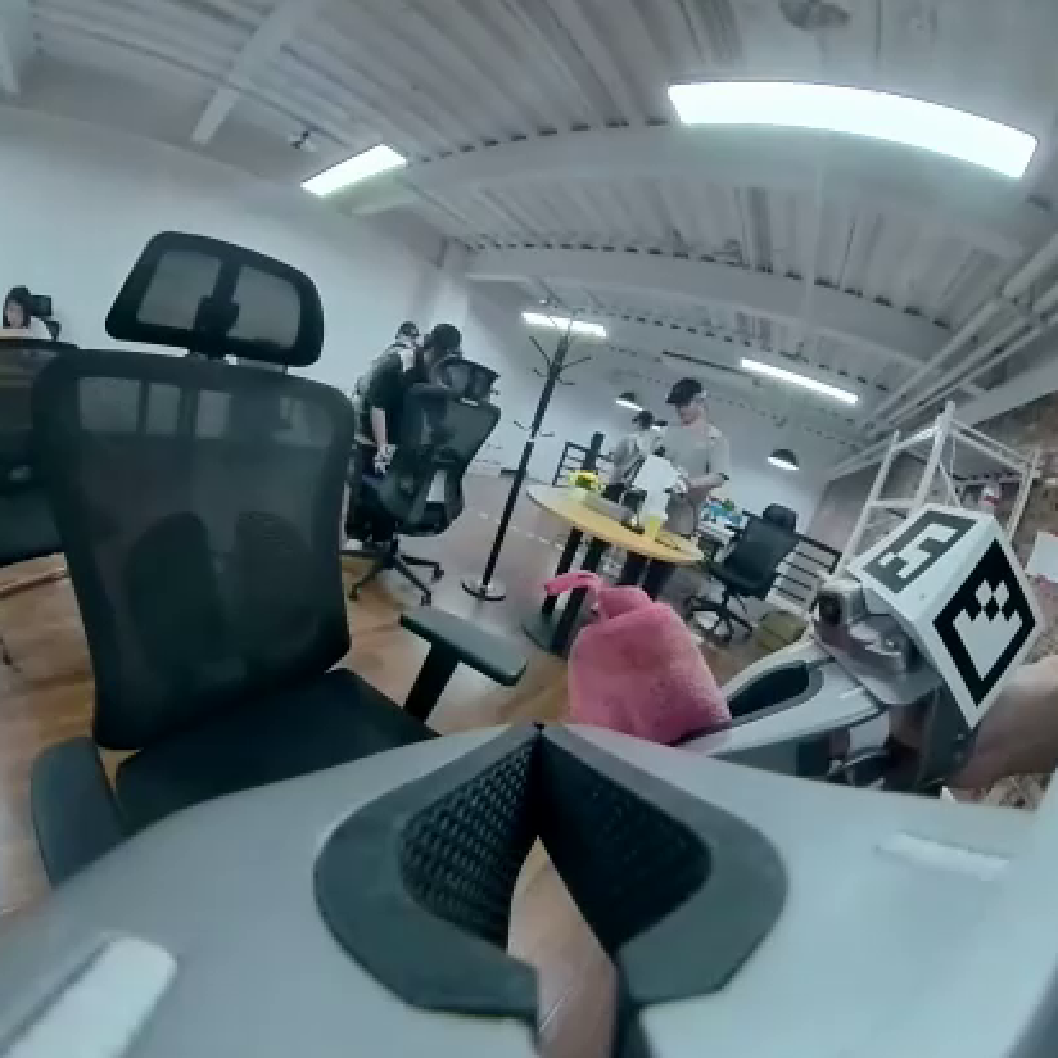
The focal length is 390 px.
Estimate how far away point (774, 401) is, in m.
4.284
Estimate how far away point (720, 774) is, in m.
0.075
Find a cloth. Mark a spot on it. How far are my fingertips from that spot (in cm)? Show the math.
Where the fingertips would meet: at (558, 725), depth: about 11.0 cm
Cloth: at (643, 663), depth: about 17.6 cm
Ahead = object depth - fingertip depth = 17.6 - 11.0 = 6.6 cm
Right of the fingertips: about 4.5 cm
Down from the fingertips: about 0.2 cm
Straight-line distance = sqrt(ahead^2 + right^2 + down^2) = sqrt(6.6^2 + 4.5^2 + 0.2^2) = 8.0 cm
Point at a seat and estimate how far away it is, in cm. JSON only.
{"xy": [260, 730], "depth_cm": 48.2}
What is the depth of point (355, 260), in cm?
310.3
